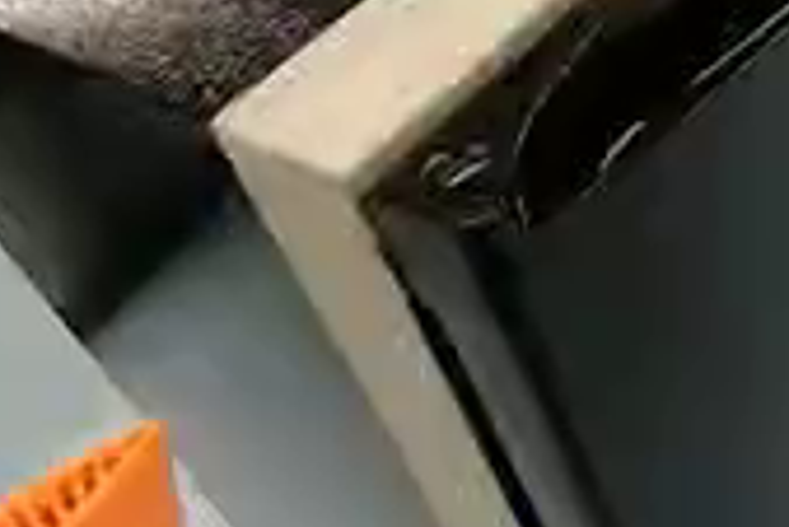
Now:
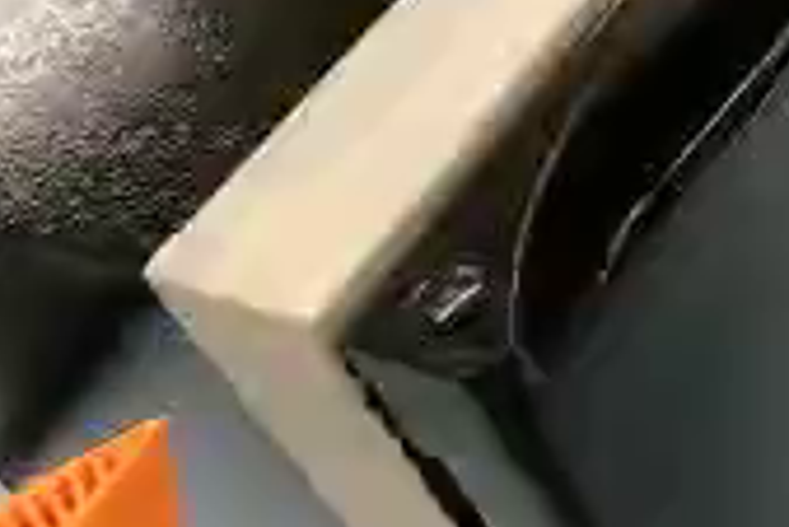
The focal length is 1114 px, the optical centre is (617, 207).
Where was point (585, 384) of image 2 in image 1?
[565, 271]
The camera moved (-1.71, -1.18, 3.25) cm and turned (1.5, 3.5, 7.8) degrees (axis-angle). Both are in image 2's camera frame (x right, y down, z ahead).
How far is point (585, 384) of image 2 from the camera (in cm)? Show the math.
Same point in image 1: (565, 271)
Lens distortion: small
With the camera's turn undone = (565, 271) rotated by (-1.5, -3.5, -7.8) degrees = (508, 312)
Disparity in x = 508 - 585 = -77 px
Pixels from centre = 508 - 617 = -109 px
Depth = (focal length * move right - pixels from centre * move ahead) / disparity = (1114 * (-1.71) - (-109) * 3.25) / (-77) = (-1904.94 - (-354.25)) / (-77) = -1550.69 / (-77) = 20.1 cm
